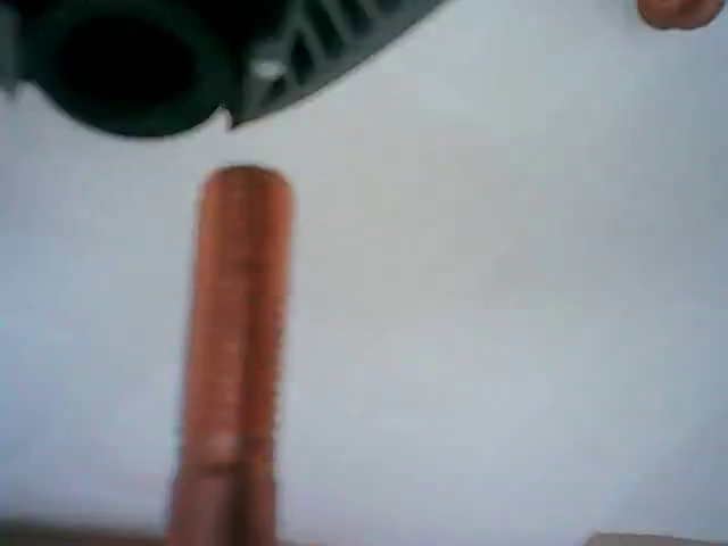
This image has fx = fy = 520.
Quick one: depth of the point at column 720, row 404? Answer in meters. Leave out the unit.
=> 0.187
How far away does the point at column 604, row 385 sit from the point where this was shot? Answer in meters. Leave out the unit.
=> 0.203
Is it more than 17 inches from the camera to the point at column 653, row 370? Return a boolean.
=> False
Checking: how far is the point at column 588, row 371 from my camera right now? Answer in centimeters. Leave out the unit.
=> 20.7
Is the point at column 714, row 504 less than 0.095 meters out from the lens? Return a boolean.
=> False
